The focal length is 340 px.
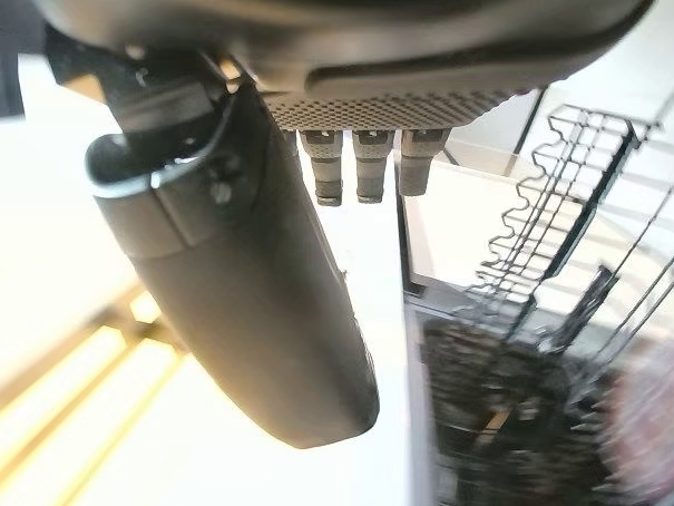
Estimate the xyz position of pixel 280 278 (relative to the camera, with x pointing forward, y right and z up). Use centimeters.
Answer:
(6.7, -1.1, -0.5)

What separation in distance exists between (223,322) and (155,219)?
0.96 inches

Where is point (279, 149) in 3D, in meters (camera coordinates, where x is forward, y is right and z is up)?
(0.063, -0.011, 0.019)

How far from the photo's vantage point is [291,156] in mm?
69

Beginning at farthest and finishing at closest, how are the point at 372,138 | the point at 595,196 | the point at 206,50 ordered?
the point at 595,196
the point at 372,138
the point at 206,50

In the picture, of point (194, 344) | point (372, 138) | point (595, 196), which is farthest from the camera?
point (595, 196)

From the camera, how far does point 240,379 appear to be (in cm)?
7.9

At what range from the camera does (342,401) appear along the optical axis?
0.092m

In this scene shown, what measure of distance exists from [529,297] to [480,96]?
549 millimetres

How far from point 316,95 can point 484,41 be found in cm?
3.0

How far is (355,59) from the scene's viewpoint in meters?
0.053

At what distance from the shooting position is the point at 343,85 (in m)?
0.060

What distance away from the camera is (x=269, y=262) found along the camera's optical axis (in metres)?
0.064

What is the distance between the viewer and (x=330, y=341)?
0.081m

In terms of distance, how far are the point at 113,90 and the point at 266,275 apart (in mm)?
37

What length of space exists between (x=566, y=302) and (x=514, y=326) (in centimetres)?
8.9

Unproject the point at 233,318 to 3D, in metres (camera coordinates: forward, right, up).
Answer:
(0.068, -0.021, -0.013)

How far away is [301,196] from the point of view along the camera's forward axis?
7.0 cm

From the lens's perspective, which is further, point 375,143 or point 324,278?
point 375,143

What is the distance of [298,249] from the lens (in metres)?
0.070

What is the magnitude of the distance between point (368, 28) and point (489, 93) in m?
0.030

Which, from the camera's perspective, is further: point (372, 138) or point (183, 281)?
point (372, 138)

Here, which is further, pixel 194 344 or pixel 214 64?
pixel 194 344
